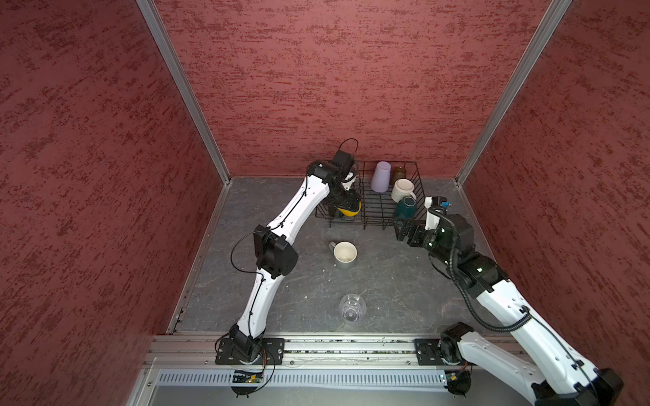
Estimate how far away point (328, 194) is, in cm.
65.7
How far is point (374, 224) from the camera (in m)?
1.069
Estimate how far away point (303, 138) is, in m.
1.088
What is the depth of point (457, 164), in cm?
121.0
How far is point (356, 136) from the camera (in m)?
1.081
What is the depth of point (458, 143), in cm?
112.0
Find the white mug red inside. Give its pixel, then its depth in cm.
(403, 188), 106.6 cm
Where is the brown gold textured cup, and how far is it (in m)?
(400, 172), 1.129 m
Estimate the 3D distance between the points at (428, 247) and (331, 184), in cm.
29.6
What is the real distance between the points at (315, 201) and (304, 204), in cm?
3.4
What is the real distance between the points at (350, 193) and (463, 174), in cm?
76.5
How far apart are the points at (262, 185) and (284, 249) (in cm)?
73.7
